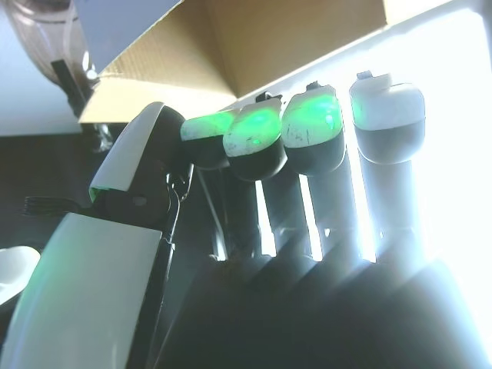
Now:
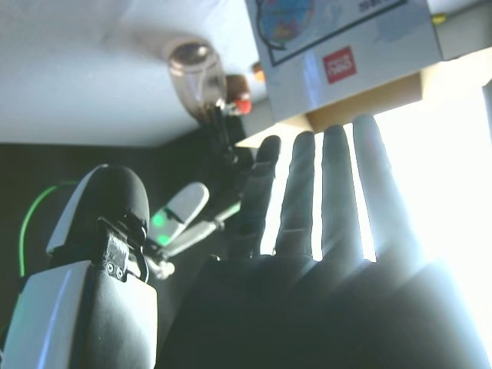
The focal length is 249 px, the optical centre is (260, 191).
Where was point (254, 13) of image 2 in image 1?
out of view
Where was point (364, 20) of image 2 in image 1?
out of view
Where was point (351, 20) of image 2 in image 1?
out of view
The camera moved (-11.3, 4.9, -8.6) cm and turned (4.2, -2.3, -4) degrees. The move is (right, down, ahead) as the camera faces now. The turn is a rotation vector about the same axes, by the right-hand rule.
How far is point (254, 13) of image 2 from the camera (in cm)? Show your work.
Match in image 1: out of view, so can't triangulate
Estimated depth ≈ 25.8 cm
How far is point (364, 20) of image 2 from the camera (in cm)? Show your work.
Match in image 1: out of view, so can't triangulate
Estimated depth ≈ 20.8 cm
